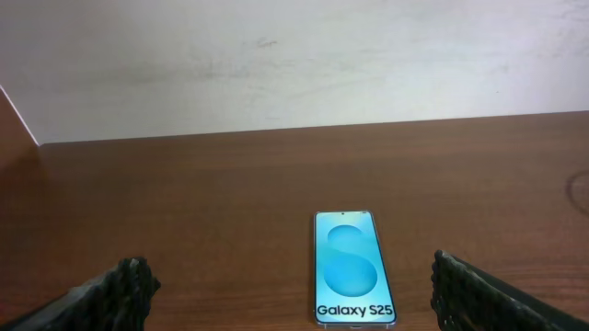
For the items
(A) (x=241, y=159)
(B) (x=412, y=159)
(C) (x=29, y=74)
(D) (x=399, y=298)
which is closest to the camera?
(D) (x=399, y=298)

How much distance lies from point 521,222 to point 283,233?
275mm

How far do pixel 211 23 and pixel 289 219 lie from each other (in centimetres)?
37.5

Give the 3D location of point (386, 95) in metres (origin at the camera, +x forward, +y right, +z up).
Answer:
(0.585, 0.180, 0.139)

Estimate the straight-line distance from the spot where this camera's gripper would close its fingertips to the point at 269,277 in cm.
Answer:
22.0

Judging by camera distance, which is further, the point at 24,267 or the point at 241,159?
the point at 241,159

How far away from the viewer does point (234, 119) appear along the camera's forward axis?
61.1cm

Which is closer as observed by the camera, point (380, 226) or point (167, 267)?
point (167, 267)

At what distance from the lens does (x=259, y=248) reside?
334 mm

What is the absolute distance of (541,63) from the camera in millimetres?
552

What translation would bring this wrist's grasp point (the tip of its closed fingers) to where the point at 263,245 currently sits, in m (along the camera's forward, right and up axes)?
(0.243, -0.035, -0.057)

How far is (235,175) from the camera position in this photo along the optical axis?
1.562 feet

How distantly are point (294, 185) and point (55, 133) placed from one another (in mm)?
546

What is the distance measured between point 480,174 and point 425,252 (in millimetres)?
198

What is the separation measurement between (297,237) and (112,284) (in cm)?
27.9

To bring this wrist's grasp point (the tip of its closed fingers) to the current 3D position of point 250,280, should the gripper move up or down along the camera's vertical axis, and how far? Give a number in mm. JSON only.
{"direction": "down", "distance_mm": 81}

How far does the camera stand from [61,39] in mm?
529

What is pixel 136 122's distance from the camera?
2.011ft

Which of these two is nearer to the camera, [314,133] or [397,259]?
[397,259]

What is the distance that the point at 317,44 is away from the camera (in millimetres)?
537

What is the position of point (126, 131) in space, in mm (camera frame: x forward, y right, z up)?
(622, -353, 72)

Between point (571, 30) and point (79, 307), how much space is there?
755 mm

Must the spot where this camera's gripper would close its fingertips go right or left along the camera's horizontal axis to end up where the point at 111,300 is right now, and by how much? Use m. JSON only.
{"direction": "left", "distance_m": 0.046}

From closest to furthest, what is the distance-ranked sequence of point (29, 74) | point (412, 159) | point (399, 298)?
point (399, 298) → point (412, 159) → point (29, 74)

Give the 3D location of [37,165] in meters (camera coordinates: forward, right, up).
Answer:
(0.546, -0.477, 0.000)

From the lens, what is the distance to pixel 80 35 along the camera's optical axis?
20.69 inches

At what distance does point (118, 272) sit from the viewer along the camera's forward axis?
0.257 ft
